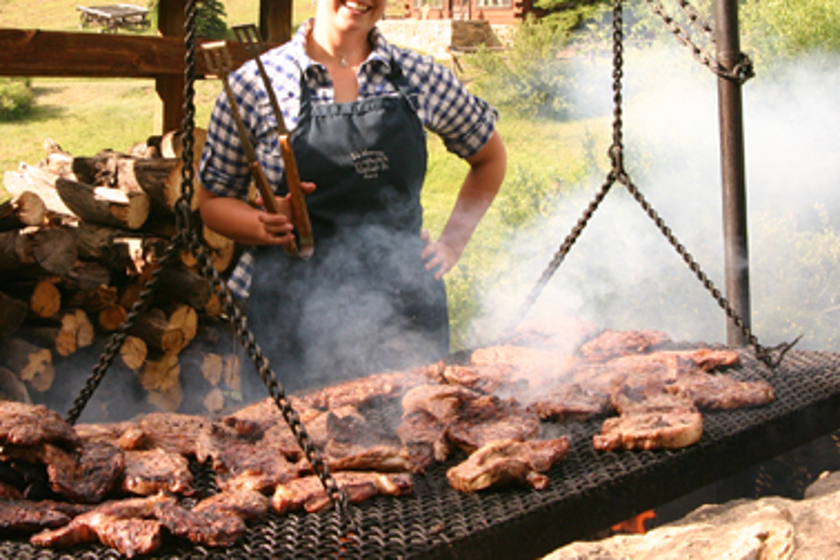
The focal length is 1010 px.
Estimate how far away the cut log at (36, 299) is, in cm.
457.0
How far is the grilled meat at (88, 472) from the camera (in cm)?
183.4
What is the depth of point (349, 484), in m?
1.878
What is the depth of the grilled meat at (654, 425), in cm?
218.0
